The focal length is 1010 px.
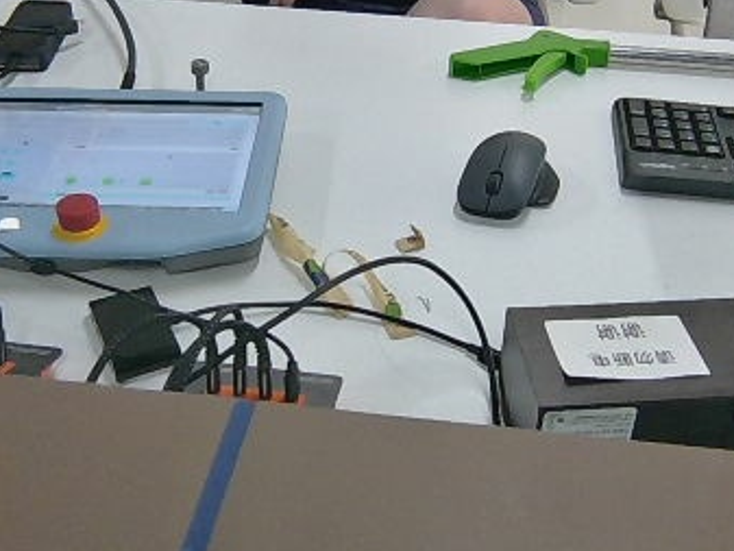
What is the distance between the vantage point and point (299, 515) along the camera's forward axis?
42.3 centimetres

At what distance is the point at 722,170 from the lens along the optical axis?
0.804 metres

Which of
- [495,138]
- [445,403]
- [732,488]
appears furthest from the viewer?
[495,138]

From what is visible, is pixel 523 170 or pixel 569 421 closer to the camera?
pixel 569 421

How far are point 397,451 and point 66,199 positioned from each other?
1.142 feet

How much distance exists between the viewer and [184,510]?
16.72 inches

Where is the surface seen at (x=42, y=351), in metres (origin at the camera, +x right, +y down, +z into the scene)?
(-0.198, 0.046, 0.626)

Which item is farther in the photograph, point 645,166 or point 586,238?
point 645,166

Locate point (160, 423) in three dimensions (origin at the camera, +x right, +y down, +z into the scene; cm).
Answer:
(-9.3, 6.6, 46.2)

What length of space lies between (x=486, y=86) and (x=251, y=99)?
0.238 meters

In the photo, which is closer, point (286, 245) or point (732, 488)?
point (732, 488)

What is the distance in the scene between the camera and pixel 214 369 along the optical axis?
1.859 feet

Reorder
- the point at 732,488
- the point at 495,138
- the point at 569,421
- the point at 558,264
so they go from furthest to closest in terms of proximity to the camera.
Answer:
1. the point at 495,138
2. the point at 558,264
3. the point at 569,421
4. the point at 732,488

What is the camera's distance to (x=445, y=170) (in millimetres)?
826

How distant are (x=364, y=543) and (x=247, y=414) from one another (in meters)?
0.087

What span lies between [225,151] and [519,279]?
0.252 m

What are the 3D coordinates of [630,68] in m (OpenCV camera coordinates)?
(0.262, -0.205, 0.981)

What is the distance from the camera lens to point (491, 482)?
43.8 cm

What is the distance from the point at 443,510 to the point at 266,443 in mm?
84

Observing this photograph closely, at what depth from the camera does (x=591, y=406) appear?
20.77 inches

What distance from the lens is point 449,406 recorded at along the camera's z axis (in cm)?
61.8

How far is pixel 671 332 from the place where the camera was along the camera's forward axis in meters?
0.571

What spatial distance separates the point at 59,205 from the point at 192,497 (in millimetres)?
321
